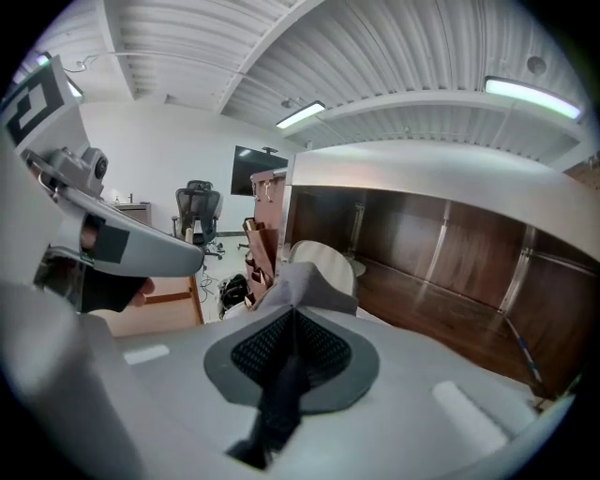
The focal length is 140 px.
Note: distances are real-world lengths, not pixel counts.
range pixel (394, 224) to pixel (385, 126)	312 centimetres
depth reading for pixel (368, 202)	60 centimetres
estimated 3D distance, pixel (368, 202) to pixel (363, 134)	337 centimetres
